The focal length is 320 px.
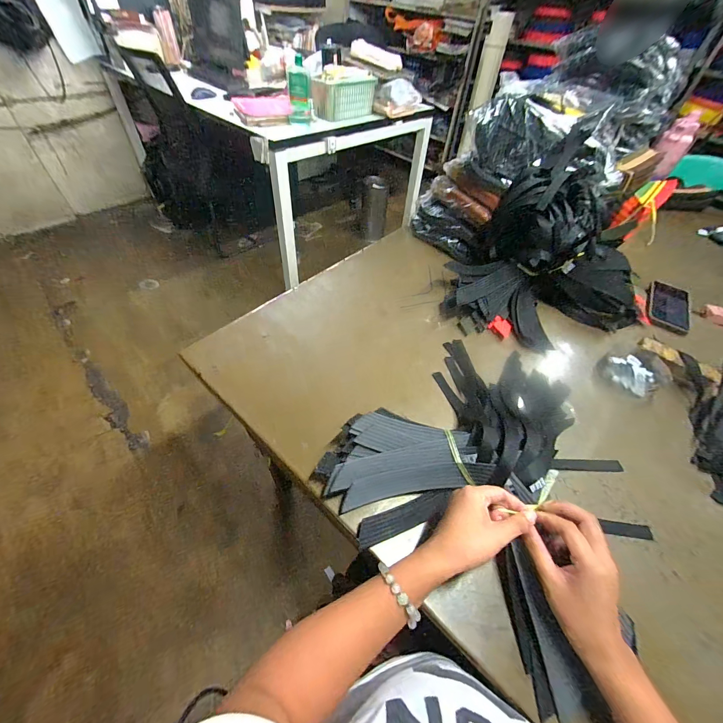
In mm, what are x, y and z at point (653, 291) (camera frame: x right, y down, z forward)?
(688, -164, 753)

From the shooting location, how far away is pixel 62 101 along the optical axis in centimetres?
178.6

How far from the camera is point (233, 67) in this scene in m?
1.849

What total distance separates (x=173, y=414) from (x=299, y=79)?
1.348 meters

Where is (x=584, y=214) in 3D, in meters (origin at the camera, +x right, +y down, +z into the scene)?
(0.440, -0.289, 0.630)

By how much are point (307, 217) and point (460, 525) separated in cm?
237.0

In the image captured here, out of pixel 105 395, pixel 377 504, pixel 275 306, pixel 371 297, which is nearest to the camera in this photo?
pixel 377 504

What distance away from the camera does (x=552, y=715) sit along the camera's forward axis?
31.2cm

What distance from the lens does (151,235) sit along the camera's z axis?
83.64 inches

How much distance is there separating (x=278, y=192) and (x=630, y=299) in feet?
3.980

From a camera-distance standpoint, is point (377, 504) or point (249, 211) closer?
point (377, 504)

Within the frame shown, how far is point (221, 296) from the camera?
5.957 feet

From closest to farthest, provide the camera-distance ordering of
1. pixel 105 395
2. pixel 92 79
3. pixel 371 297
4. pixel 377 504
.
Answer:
pixel 377 504 → pixel 371 297 → pixel 105 395 → pixel 92 79

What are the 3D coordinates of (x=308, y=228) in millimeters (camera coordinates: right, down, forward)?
(-386, -972, 2340)

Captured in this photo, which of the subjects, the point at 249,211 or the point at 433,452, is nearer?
the point at 433,452

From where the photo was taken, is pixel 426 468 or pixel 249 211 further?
pixel 249 211

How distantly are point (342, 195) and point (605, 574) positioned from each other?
2.353 m

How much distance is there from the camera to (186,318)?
5.507 ft

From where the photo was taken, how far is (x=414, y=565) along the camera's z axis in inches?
12.78

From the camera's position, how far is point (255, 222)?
175.5 centimetres

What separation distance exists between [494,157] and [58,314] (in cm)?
208.1

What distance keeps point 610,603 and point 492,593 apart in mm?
115

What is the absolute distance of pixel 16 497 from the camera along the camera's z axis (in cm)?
110.4
